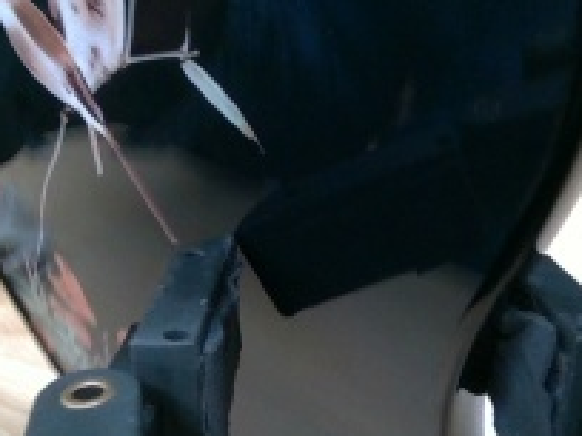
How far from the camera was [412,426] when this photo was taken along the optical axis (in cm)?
8.8

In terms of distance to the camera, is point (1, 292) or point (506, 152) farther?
point (1, 292)

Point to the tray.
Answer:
(355, 69)

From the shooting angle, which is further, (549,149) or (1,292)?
(1,292)

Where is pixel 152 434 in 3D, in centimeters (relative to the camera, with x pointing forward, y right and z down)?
(6.5, -1.4, 2.3)

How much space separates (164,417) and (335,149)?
0.128ft

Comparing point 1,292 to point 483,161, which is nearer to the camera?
point 483,161

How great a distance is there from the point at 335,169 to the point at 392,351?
0.027m

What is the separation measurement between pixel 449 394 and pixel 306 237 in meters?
0.029

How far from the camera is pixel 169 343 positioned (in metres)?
0.069

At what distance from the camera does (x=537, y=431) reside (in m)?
0.073

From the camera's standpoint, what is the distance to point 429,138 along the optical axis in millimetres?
71

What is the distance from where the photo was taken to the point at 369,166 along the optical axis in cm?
7.8

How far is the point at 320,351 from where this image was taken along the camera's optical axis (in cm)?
9.6

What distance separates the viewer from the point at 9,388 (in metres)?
0.270

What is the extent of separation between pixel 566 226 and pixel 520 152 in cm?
22.4

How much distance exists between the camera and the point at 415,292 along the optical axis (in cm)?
8.1

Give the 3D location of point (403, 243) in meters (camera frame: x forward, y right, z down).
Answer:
(0.079, 0.014, 0.003)
